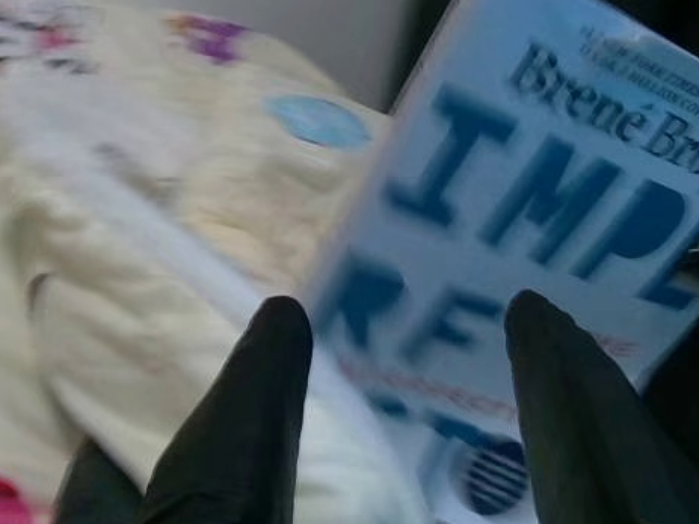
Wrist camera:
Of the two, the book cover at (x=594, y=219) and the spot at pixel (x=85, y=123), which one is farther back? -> spot at pixel (x=85, y=123)
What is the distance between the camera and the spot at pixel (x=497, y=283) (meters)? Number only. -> 0.238
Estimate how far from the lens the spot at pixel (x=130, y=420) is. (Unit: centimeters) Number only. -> 22.6
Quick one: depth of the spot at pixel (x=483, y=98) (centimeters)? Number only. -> 19.7
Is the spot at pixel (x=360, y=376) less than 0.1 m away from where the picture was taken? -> no
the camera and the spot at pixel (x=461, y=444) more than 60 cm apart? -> no
